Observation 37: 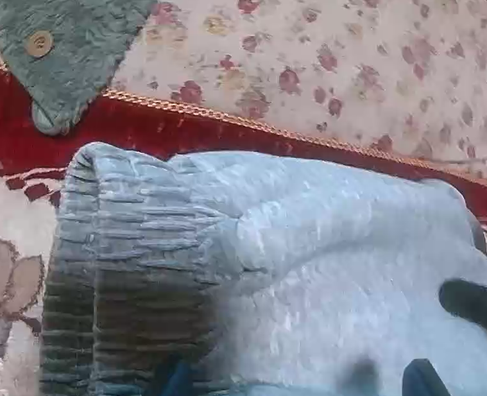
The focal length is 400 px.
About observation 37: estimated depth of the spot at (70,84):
34.8 centimeters.
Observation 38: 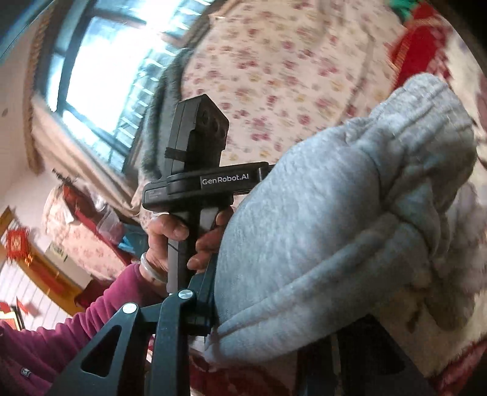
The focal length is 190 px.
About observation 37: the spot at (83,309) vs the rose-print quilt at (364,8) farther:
The rose-print quilt at (364,8).
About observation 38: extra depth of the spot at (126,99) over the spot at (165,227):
89.0 centimeters.
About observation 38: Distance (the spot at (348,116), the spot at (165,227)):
41.2 centimeters.
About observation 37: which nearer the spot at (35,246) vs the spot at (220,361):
The spot at (220,361).
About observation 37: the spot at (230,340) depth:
11.2 centimeters.
